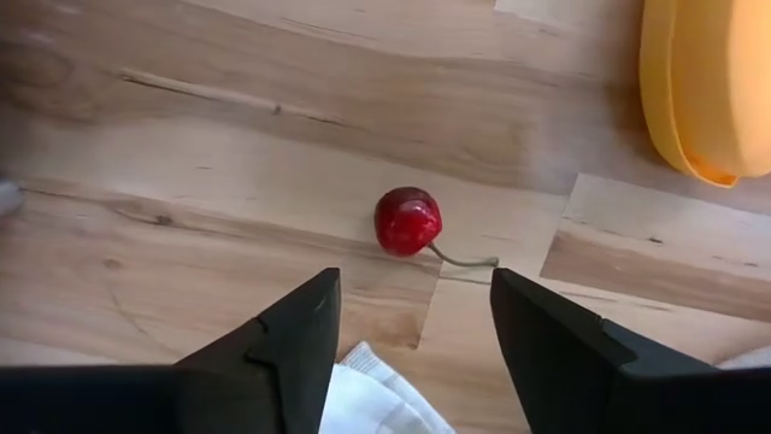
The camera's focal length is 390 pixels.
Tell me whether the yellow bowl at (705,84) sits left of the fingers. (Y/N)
N.

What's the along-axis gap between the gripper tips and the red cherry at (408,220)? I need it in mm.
The fingertips would draw level with the red cherry at (408,220) after a forward move of 30 millimetres.

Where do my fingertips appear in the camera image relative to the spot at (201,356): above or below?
In the camera image, the fingertips are above the spot at (201,356).

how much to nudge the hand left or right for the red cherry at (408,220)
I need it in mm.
The left-right offset of the red cherry at (408,220) with respect to the end effector is 3 millimetres to the left.

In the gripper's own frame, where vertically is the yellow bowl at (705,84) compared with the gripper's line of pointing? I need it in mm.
The up/down offset of the yellow bowl at (705,84) from the tool axis, in the end effector's frame, is 54 millimetres up.

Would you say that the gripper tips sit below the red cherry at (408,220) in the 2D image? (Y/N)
Y.

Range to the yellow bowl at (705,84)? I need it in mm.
The yellow bowl at (705,84) lies at roughly 110 millimetres from the camera.

